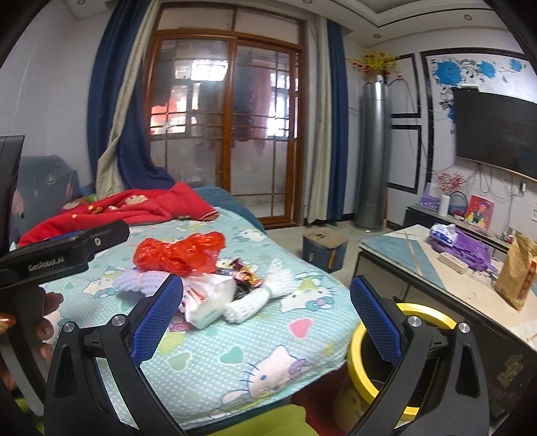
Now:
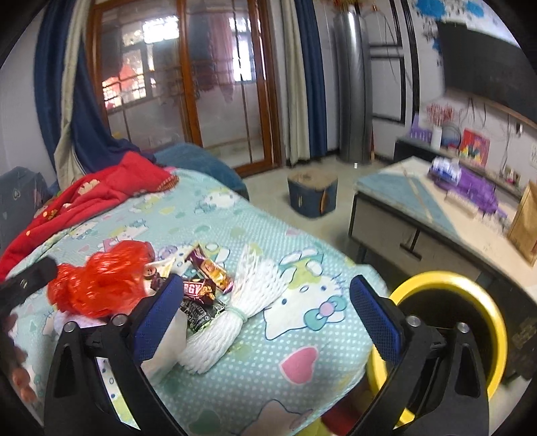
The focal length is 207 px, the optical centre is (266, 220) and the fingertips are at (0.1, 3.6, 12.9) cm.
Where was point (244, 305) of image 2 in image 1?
[272, 287]
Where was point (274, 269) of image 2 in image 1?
[291, 274]
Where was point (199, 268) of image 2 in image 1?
[238, 271]
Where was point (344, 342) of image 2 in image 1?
[330, 320]
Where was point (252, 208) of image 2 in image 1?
[276, 245]
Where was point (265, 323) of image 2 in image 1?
[280, 305]
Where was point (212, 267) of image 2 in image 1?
[248, 272]
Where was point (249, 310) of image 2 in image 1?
[274, 291]
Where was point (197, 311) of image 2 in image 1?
[239, 290]
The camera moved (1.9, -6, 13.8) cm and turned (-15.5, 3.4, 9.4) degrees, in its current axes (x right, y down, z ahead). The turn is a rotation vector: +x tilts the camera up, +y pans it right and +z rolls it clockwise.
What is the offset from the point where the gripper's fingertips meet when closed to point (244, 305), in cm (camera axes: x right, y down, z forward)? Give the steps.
Match in image 1: (272, 287)
Lens distortion: small
With the camera's turn undone = (272, 287) rotated by (15.5, -3.4, -9.4) degrees = (266, 228)
Disparity in y = 228 - 305 = -77 px
Pixels from centre = 228 - 220 = 8 px
Depth = (focal length × move down - pixels from centre × move ahead) / disparity = (207 × (-6) - 8 × 13.8) / (-77) = (-1242 - 110.4) / (-77) = -1352.4 / (-77) = 17.6 cm
Right of the camera ≈ -2.0 cm
Down from the camera ≈ 7.7 cm
From the fingertips = (right, down, depth) - fingertips = (-2.0, 7.7, 17.6) - (0.1, 3.6, 12.9) = (-2.1, 4.1, 4.7) cm
Between the fingers? no
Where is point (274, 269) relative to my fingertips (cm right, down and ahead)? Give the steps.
Match in image 1: (291, 274)
Lens distortion: small
With the camera's turn undone = (291, 274) rotated by (15.5, -3.4, -9.4) degrees = (282, 213)
Disparity in y = 213 - 269 = -56 px
Pixels from centre = 213 - 220 = -7 px
Depth = (focal length × move down - pixels from centre × move ahead) / disparity = (207 × (-6) - (-7) × 13.8) / (-56) = (-1242 - (-96.6)) / (-56) = -1145.4 / (-56) = 20.5 cm
Right of the camera ≈ 0.8 cm
Down from the camera ≈ 5.0 cm
From the fingertips = (right, down, depth) - fingertips = (0.8, 5.0, 20.5) - (0.1, 3.6, 12.9) = (0.7, 1.4, 7.6) cm
Between the fingers? no
